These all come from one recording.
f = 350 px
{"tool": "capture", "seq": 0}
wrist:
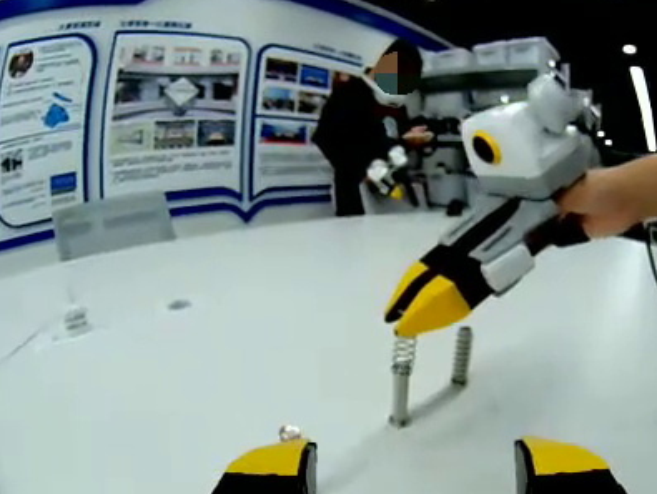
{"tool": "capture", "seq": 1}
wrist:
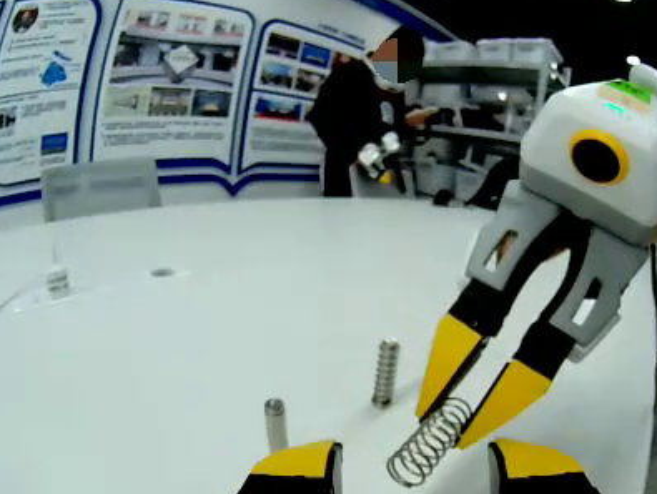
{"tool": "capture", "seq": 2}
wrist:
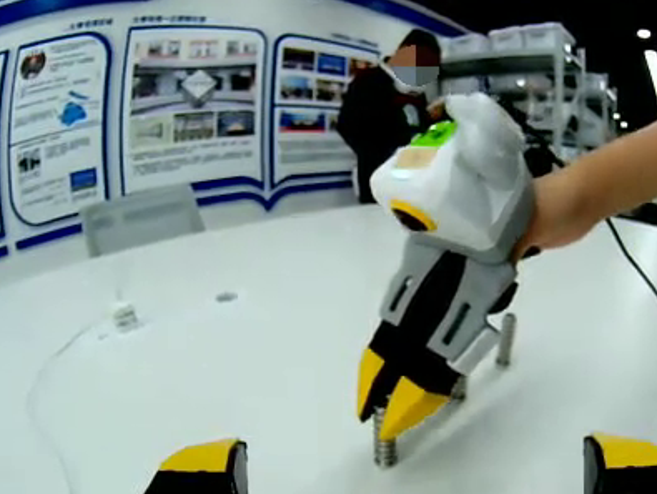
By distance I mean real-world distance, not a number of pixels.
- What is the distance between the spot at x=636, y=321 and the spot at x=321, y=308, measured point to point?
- 47 cm
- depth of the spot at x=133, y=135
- 180 cm
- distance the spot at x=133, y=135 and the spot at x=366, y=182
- 141 cm
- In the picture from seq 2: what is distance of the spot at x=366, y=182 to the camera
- 169 cm
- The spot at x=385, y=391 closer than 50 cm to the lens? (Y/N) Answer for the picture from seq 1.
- Y
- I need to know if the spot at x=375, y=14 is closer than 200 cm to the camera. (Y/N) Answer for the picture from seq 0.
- N
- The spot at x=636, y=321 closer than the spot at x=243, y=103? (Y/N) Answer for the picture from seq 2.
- Y
